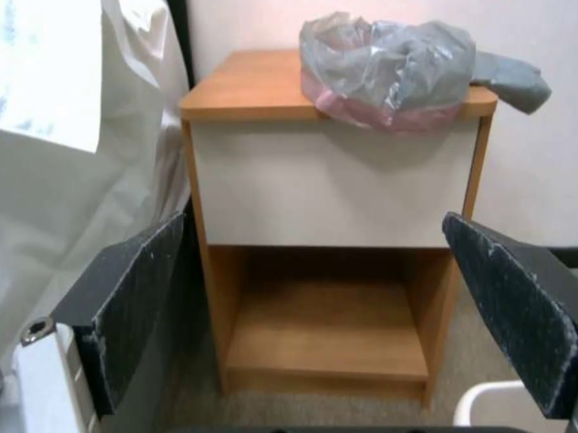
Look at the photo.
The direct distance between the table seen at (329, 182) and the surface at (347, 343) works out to 293 mm.
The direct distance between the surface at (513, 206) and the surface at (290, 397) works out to 632 mm.
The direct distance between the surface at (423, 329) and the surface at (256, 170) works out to 389 mm.
